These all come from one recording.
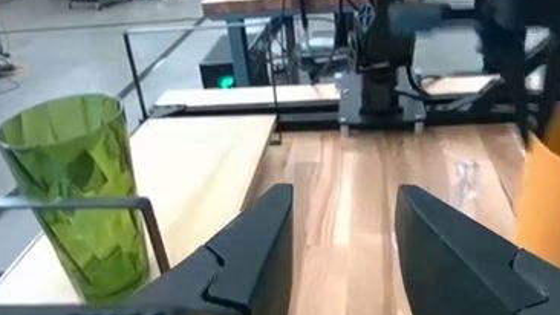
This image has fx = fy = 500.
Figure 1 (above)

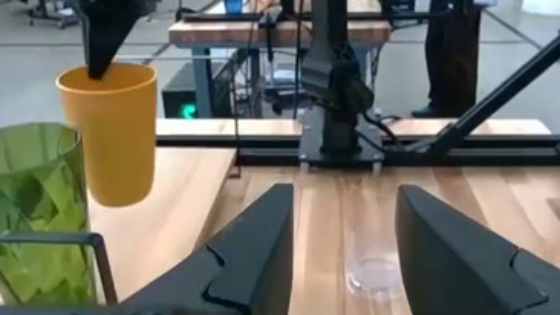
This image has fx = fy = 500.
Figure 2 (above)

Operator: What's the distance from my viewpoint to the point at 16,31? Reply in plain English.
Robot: 5342 millimetres, roughly.
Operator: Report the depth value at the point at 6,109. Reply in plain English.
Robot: About 3454 millimetres.
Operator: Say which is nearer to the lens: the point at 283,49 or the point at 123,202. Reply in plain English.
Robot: The closer one is the point at 123,202.
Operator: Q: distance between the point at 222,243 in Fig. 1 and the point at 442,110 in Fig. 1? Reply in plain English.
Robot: Best guess: 692 millimetres.
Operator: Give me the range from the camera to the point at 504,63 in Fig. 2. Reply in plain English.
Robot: The depth is 3704 millimetres.
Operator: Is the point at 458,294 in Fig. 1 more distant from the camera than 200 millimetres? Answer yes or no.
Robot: No.
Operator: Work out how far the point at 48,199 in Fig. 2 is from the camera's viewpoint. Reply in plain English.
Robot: 354 millimetres, roughly.
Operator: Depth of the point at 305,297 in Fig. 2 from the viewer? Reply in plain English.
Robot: About 509 millimetres from the camera.
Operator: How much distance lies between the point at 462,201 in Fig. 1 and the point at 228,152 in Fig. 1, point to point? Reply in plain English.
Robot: It comes to 290 millimetres.
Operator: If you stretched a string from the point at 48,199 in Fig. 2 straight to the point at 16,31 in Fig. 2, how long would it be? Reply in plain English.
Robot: Approximately 5817 millimetres.
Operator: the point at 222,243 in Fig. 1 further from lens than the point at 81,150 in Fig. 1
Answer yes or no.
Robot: No.
